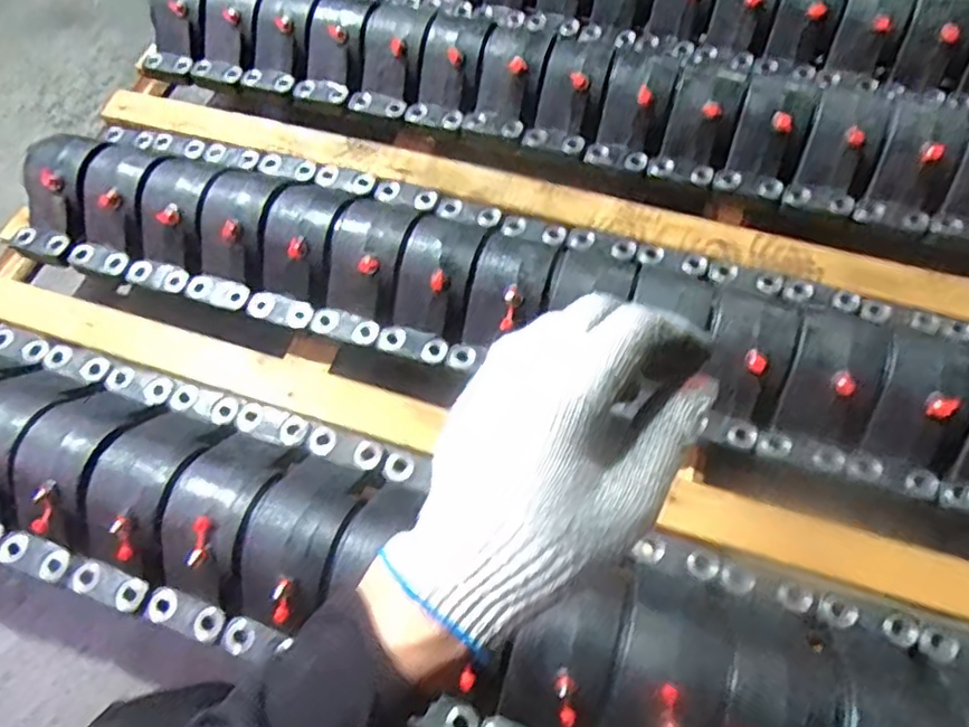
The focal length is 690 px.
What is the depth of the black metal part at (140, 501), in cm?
73.8
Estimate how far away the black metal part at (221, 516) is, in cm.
71.0
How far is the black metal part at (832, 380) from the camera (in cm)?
73.5
